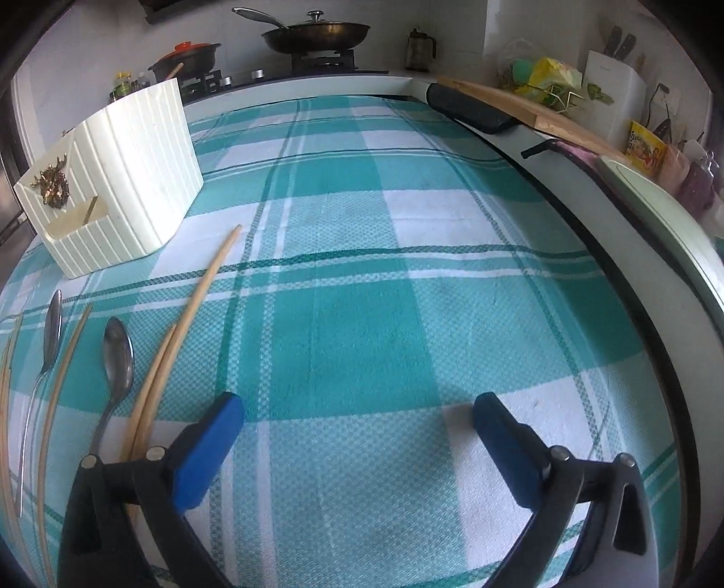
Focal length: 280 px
> Hey, which is nearer the camera, the spot at pixel (126, 407) or the spot at pixel (292, 202)?
a: the spot at pixel (292, 202) b: the spot at pixel (126, 407)
b
> Hey, which is nearer the camera, the spot at pixel (302, 162) or the spot at pixel (203, 509)?
a: the spot at pixel (203, 509) b: the spot at pixel (302, 162)
a
> Hey, which is nearer the camera, the spot at pixel (224, 508) or the spot at pixel (288, 193)?
a: the spot at pixel (224, 508) b: the spot at pixel (288, 193)
a
> What is the distance between the camera and the spot at pixel (292, 505)?
a: 85 mm b: 41 mm
a
> Please give distance of the spot at pixel (292, 505) from the spot at pixel (126, 407).
a: 101 mm b: 183 mm
a
